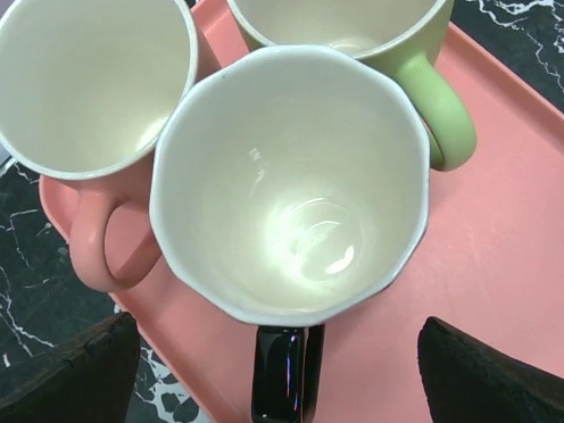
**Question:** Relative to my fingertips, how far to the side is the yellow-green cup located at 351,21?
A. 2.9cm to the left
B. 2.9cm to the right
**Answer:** B.

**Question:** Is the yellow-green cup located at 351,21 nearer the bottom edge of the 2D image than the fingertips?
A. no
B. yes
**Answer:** A.

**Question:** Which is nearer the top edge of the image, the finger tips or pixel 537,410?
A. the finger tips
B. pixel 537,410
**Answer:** A.

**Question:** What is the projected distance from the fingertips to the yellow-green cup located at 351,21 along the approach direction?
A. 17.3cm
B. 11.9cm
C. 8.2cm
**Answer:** B.

